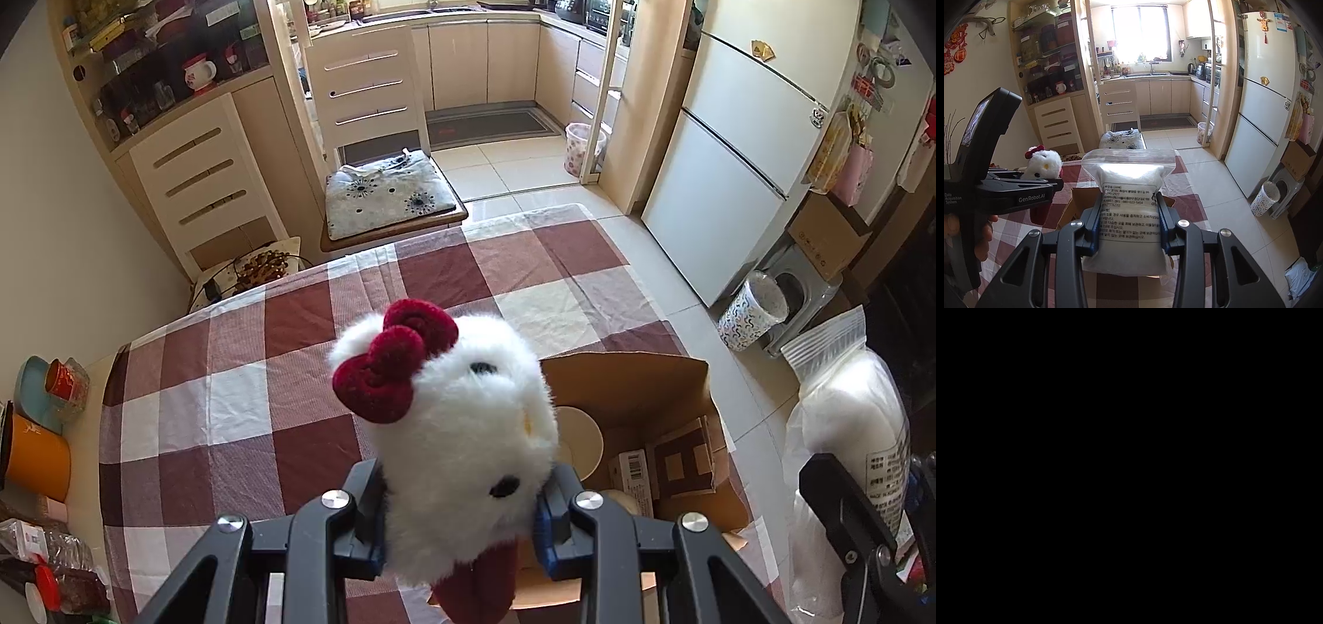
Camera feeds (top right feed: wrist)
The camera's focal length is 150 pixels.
Query: Camera distance of the spot at (1112,247)?
Result: 7.8 centimeters
Query: Checking: how far is the spot at (1148,200) from my camera right now?
Result: 10.1 centimeters
Query: what is distance between the plush toy @ (1044,166) and the spot at (1148,200)
Result: 14.4 centimeters
Query: Is the plush toy @ (1044,166) at a shallower depth than the spot at (1216,213)? Yes or no?
Result: Yes
